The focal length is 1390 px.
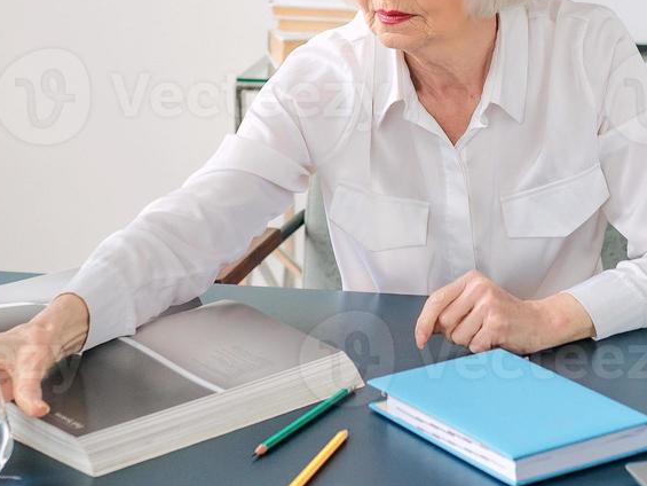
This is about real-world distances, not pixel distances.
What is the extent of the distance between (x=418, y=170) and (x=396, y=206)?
0.06 metres

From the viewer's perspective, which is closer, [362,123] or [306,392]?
[306,392]

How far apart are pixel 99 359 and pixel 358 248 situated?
1.95ft

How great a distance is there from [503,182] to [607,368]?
0.49 metres

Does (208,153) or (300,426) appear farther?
(208,153)

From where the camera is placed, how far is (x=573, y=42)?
1.84 meters

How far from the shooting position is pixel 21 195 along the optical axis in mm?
3074

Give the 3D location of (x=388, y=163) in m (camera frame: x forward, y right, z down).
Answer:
(1.83, 0.09, -0.11)

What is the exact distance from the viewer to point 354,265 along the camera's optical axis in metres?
1.89

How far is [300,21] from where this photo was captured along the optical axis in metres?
2.47

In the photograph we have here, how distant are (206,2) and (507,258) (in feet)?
4.10

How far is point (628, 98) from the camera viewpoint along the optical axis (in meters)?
1.79

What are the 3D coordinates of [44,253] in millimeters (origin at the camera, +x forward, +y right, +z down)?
(3096, -620, 23)

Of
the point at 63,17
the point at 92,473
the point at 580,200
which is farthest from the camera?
the point at 63,17

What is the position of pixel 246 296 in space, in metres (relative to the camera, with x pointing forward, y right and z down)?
(1.60, -0.09, 0.06)

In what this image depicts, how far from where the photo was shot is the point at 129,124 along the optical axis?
2974 millimetres

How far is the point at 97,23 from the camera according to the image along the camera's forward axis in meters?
2.93

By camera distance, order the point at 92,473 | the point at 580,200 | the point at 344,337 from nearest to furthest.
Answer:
the point at 92,473
the point at 344,337
the point at 580,200

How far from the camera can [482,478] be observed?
1.13 m

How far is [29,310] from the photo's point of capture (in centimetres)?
142

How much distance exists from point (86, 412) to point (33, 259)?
77.2 inches

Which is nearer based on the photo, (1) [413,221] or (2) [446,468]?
(2) [446,468]

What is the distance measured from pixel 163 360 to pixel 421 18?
23.8 inches
